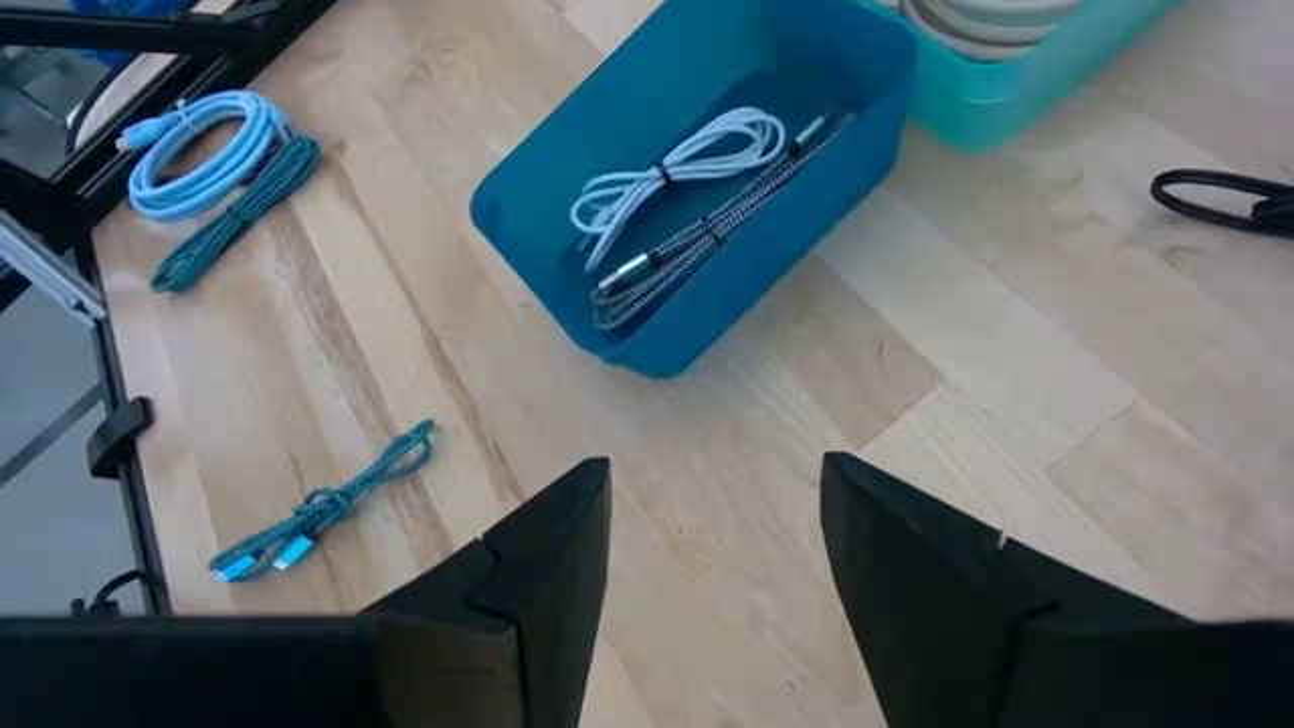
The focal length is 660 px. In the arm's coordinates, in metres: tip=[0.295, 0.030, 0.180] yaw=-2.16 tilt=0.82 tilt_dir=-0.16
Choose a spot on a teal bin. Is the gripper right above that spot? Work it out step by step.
Teal bin: pixel (981, 100)
Going straight down, the gripper lands at: (858, 564)
Error right in the picture ≈ 0.076 m
Error up in the picture ≈ 0.183 m
Picture right, in the arm's axes = (cos(yaw), sin(yaw)) = (cos(-2.16), sin(-2.16)) = (-0.556, -0.831)
Picture up, in the arm's axes = (-sin(yaw), cos(yaw)) = (0.831, -0.556)
Move = error right · picture right + error up · picture up = 0.076 · (-0.556, -0.831) + 0.183 · (0.831, -0.556) = (0.110, -0.165) m
Target = tip + move = (0.295, 0.030) + (0.110, -0.165) = (0.405, -0.135) m
Length of the move = √(0.110² + (-0.165)²) = 0.198 m
Lined up (within 0.02 m)? 0.198 ≥ 0.02, so no
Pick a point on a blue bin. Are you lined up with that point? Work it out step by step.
Blue bin: pixel (801, 59)
Going straight down, the gripper lands at: (858, 564)
Error right in the picture ≈ 0.002 m
Error up in the picture ≈ 0.254 m
Picture right, in the arm's axes = (cos(yaw), sin(yaw)) = (cos(-2.16), sin(-2.16)) = (-0.556, -0.831)
Picture up, in the arm's axes = (-sin(yaw), cos(yaw)) = (0.831, -0.556)
Move = error right · picture right + error up · picture up = 0.002 · (-0.556, -0.831) + 0.254 · (0.831, -0.556) = (0.210, -0.143) m
Target = tip + move = (0.295, 0.030) + (0.210, -0.143) = (0.505, -0.113) m
Length of the move = √(0.210² + (-0.143)²) = 0.254 m
Lined up (within 0.02 m)? 0.254 ≥ 0.02, so no
